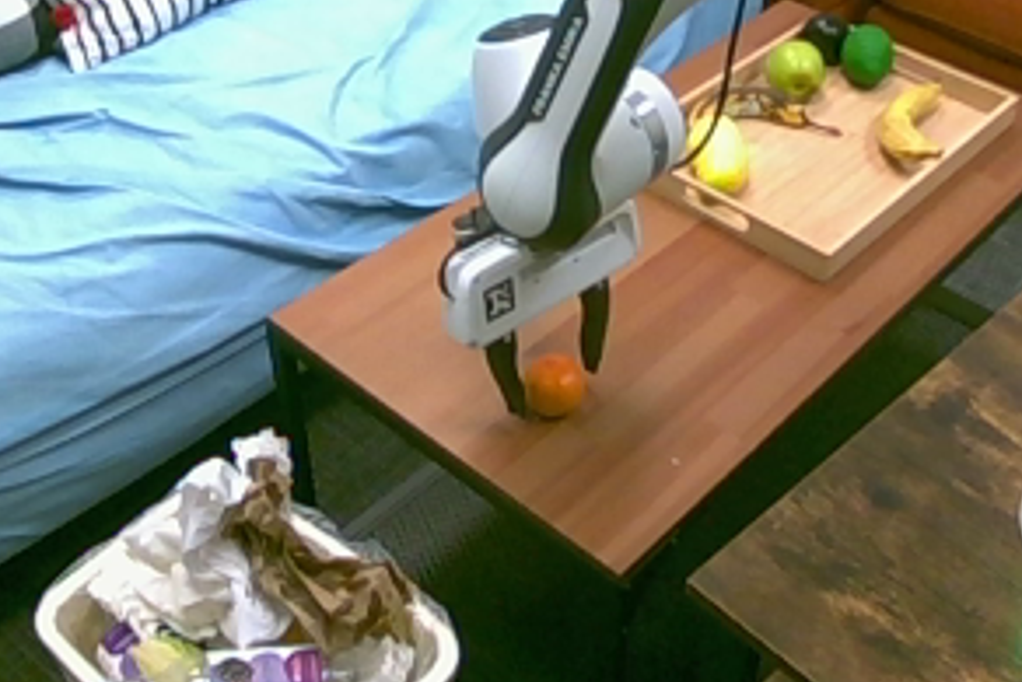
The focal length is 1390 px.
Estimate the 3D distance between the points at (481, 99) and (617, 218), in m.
0.191
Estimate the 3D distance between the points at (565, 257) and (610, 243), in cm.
5.1
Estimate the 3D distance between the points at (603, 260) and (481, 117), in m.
0.196
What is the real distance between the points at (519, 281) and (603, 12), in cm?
31.6
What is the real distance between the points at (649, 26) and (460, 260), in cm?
30.3
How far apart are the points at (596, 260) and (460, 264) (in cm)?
14.3
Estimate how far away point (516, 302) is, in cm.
116.2
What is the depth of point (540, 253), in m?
1.156
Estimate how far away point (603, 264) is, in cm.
122.1
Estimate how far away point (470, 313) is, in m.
1.130
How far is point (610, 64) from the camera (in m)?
0.931
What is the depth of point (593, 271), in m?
1.215
